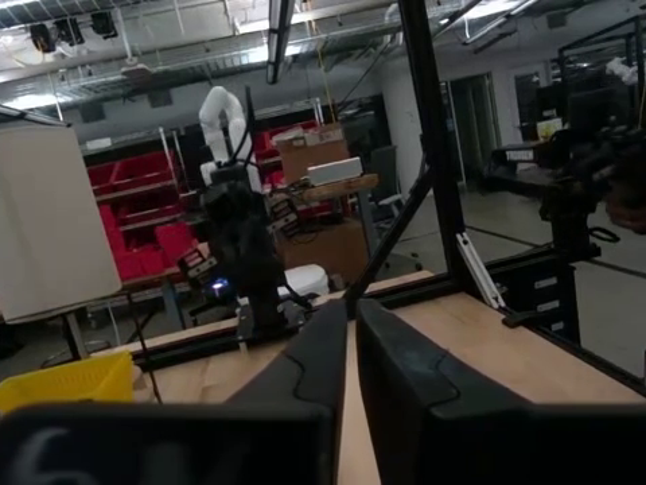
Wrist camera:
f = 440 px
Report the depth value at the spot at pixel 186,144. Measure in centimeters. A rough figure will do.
I'd say 359 centimeters.
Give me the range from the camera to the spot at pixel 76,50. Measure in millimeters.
I'd say 3716 millimeters.
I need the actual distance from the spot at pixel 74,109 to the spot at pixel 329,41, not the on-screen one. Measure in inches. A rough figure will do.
About 105 inches apart.
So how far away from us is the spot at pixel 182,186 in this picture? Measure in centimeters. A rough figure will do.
Estimated at 355 centimeters.
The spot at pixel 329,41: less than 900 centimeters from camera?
yes
